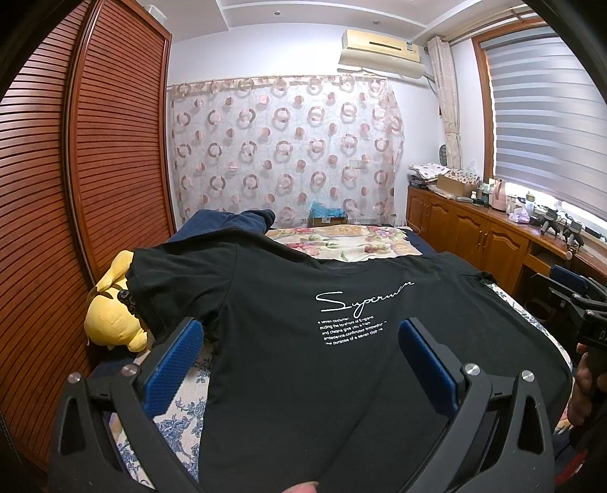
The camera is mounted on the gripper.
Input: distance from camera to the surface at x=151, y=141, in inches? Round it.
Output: 37 inches.
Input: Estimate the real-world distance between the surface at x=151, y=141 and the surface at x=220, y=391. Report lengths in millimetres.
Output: 1252 millimetres.
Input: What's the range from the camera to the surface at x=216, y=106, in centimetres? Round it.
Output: 178 centimetres.
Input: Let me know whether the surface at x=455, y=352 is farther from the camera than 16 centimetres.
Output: Yep.
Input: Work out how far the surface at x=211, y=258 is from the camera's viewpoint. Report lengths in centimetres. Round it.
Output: 33 centimetres.
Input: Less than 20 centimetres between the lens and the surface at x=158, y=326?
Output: Nope.
